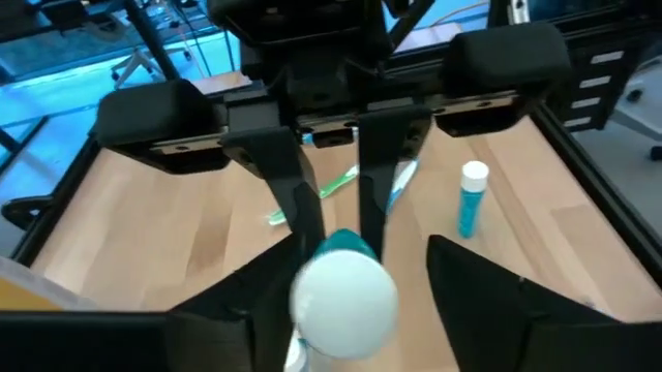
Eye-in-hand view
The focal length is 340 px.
how far the surface at (399,323) from the surface at (35,43)
Options: 2793 millimetres | 4036 millimetres
4036 millimetres
i need the depth for the surface at (35,43)
Options: 1562 millimetres | 828 millimetres | 5561 millimetres | 2947 millimetres
2947 millimetres
How far is the surface at (334,224) from where the picture was taken?
Options: 836 millimetres | 406 millimetres
406 millimetres
